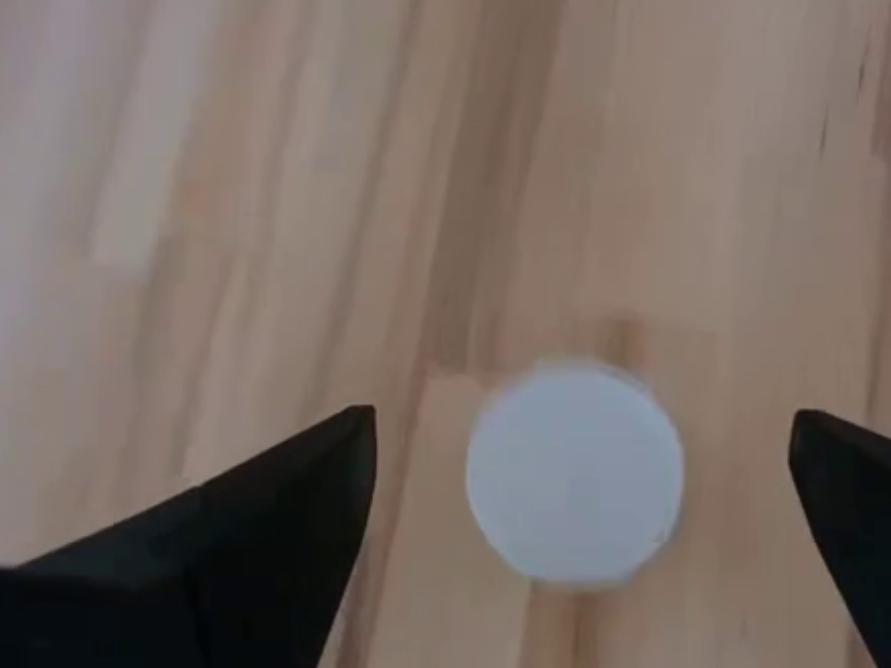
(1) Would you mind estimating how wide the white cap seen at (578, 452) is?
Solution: Something like 4.3 cm.
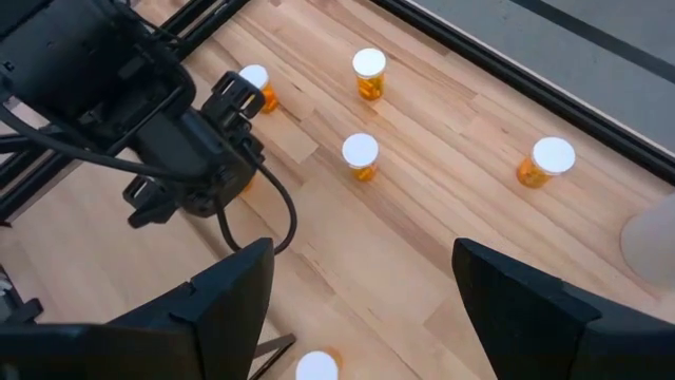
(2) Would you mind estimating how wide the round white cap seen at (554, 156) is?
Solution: Something like 4.4 cm.
